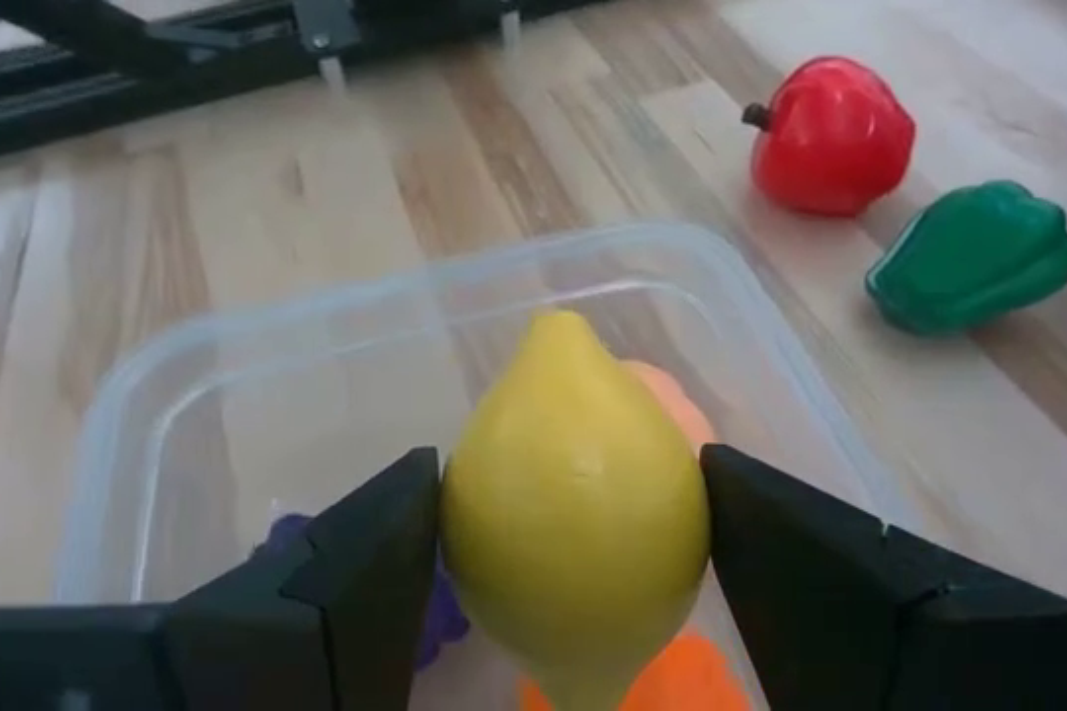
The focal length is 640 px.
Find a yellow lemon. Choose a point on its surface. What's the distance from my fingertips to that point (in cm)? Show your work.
Where the fingertips would meet: at (574, 468), depth ≈ 10.9 cm
Yellow lemon: at (572, 518), depth ≈ 8.6 cm
Ahead = object depth - fingertip depth = 8.6 - 10.9 = -2.3 cm
Right of the fingertips ≈ -0.2 cm
Down from the fingertips ≈ 0.3 cm
Distance = √(ahead² + right² + down²) = √((-2.3)² + (-0.2)² + 0.3²) = 2.3 cm
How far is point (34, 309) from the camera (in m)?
0.278
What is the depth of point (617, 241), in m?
0.176
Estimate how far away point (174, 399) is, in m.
0.170
